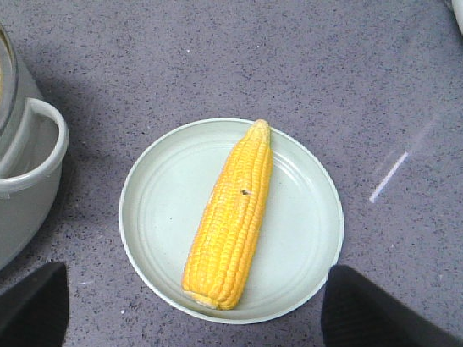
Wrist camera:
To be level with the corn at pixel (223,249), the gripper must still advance 18.7 cm.
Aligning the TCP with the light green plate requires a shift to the left.
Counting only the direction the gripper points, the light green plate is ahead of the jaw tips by 27.3 cm.
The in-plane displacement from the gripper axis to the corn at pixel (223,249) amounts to 2.0 cm to the right and 9.0 cm down.
